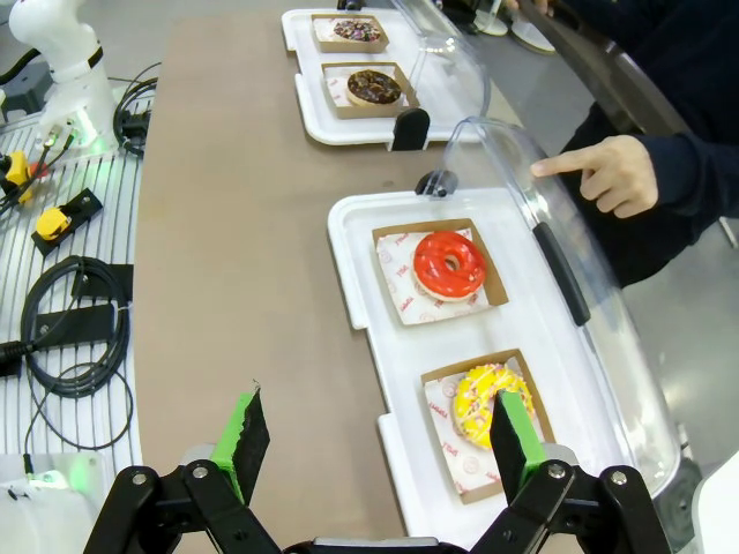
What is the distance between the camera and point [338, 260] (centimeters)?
Around 48.5 cm.

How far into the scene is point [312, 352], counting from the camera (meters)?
Around 0.455 m.

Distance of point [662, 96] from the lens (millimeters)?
Around 434 mm.

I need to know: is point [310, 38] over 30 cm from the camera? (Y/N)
Y.

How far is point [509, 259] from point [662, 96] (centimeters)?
Around 33.2 cm.

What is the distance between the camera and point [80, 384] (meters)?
Around 0.506 m.

